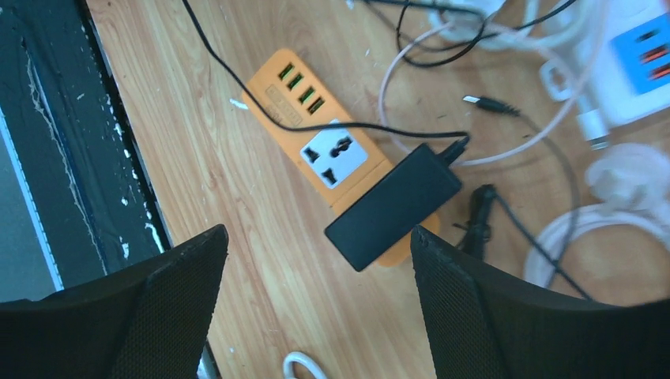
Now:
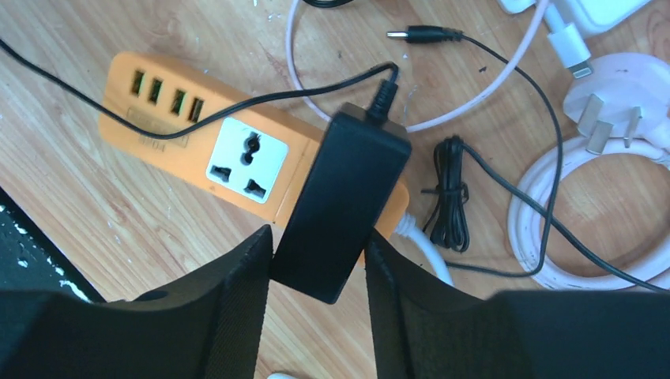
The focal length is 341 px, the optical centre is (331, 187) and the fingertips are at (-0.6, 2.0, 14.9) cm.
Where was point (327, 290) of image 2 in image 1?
[360, 262]
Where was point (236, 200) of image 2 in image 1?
[312, 178]
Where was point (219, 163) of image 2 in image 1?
[313, 147]
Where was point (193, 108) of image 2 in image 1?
[314, 103]
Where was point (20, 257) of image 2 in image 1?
[124, 196]
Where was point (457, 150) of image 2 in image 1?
[490, 196]
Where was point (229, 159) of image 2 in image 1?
[322, 148]
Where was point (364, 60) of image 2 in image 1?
[437, 110]
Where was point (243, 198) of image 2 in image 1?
[317, 179]
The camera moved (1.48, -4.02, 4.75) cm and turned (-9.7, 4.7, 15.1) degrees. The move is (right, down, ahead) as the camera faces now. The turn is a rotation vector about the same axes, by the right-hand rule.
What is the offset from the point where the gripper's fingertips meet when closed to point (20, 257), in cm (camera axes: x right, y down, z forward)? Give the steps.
In image 1: (124, 196)
Lens distortion: small
Without the rotation = (124, 196) rotated by (9.7, -4.7, -15.1) degrees = (87, 198)
Disparity in x = 87 - 20 = 67 px
Pixels from centre = 87 - 331 = -244 px
Depth = (focal length * move right - pixels from centre * move ahead) / disparity = (341 * 1.48 - (-244) * 4.75) / 67 = (504.68 - (-1159)) / 67 = 1663.68 / 67 = 24.8 cm
Right of the camera: about -22.9 cm
Down from the camera: about 5.1 cm
From the fingertips = (right, down, depth) - fingertips = (-22.9, 5.1, 24.8) - (-0.6, 2.0, 14.9) = (-22.3, 3.1, 9.9) cm
Would the fingertips close on that exact spot? no
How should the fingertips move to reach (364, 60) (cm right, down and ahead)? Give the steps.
In image 1: (437, 110)
Lens distortion: small
Without the rotation = (437, 110) rotated by (9.7, -4.7, -15.1) degrees = (381, 26)
Disparity in y = 26 - 60 = -34 px
Pixels from centre = 26 - 187 = -161 px
Depth = (focal length * move down - pixels from centre * move ahead) / disparity = (341 * (-4.02) - (-161) * 4.75) / (-34) = (-1370.82 - (-764.75)) / (-34) = -606.07 / (-34) = 17.8 cm
Right of the camera = (x - centre x) * depth / focal length = (364 - 331) * 17.8 / 341 = 1.7 cm
Down from the camera = (y - centre y) * depth / focal length = (60 - 187) * 17.8 / 341 = -6.6 cm
From the fingertips = (right, down, depth) - fingertips = (1.7, -6.6, 17.8) - (-0.6, 2.0, 14.9) = (2.3, -8.6, 2.9) cm
Would the fingertips close on that exact spot? no
